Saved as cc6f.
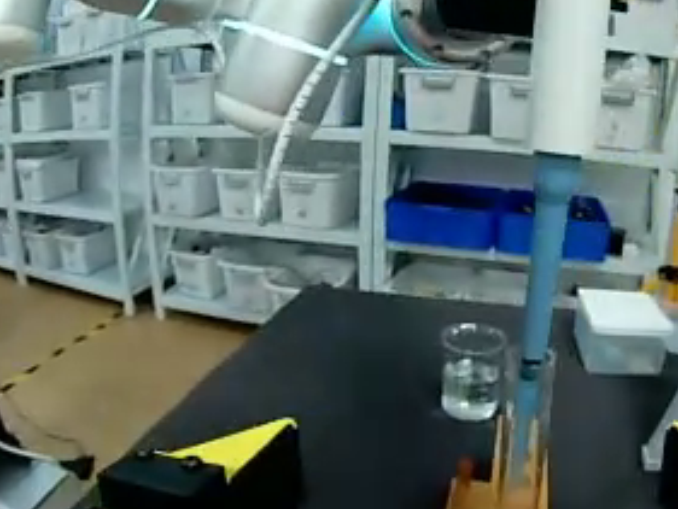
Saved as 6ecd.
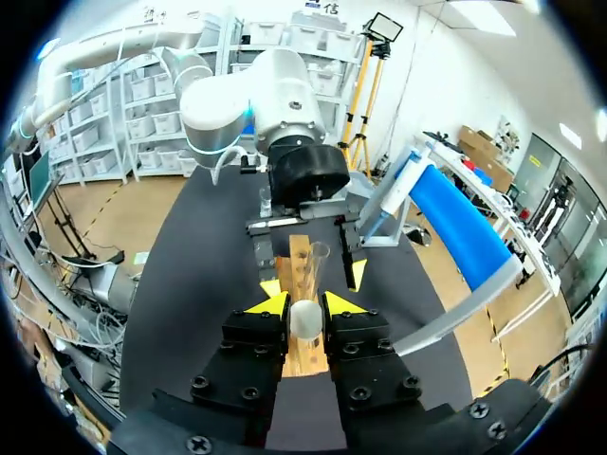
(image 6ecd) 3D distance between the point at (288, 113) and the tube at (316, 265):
0.18 metres
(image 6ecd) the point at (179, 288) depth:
0.33 metres
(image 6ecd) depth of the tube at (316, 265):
0.21 metres
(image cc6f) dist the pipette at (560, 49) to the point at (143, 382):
2.15 metres
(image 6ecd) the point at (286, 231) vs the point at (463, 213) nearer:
The point at (463, 213)
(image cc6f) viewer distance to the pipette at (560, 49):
0.14 metres
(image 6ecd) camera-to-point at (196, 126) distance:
0.22 metres
